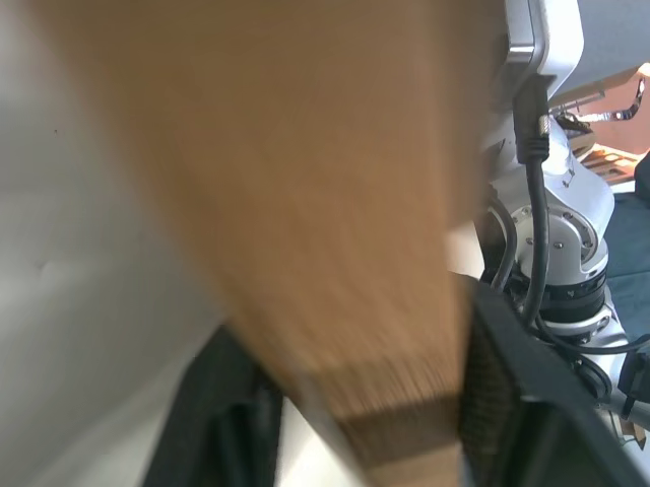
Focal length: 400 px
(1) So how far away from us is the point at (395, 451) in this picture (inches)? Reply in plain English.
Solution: I'd say 2.8 in.
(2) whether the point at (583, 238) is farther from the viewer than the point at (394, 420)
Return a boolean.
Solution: true
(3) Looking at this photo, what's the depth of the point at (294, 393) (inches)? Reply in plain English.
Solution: 2.6 in or so.
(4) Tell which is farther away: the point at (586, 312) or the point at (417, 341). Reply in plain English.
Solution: The point at (586, 312) lies farther out.
